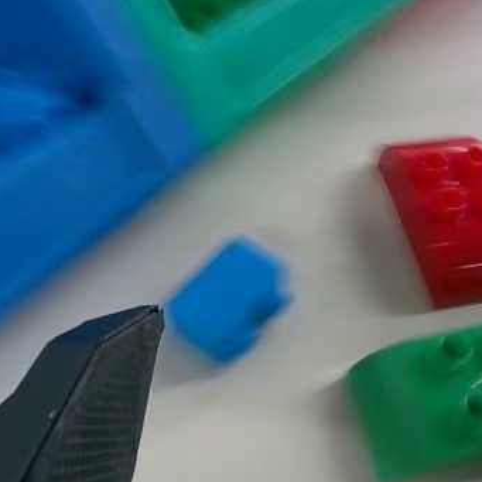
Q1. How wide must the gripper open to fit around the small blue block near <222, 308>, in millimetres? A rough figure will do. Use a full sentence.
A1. To fit around the small blue block near <222, 308>, the fingers should spread 34 millimetres.

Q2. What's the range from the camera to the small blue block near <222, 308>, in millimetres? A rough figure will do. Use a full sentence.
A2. The small blue block near <222, 308> is at a depth of 154 millimetres.

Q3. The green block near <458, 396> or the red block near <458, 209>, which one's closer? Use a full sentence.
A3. Between the red block near <458, 209> and the green block near <458, 396>, the lens is nearest to the green block.

